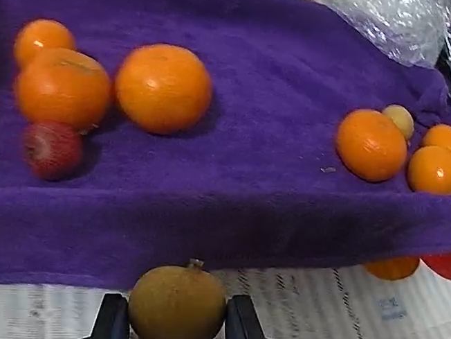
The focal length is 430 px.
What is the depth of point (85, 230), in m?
0.127
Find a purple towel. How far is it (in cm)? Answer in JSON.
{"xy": [252, 51], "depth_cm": 27.7}
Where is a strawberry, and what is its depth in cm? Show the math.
Position in the image: (53, 150)
Opposite edges: (25, 152), (83, 152)
Apparent size = 83 − 25 = 58 px
Actual size ≈ 2.3 cm
Distance from the camera = focal length × actual size / apparent size = 430 × 2.3 / 58 = 17.1 cm
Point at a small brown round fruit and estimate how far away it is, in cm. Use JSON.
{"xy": [176, 308], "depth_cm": 11.0}
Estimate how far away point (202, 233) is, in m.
0.139
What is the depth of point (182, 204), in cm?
13.1
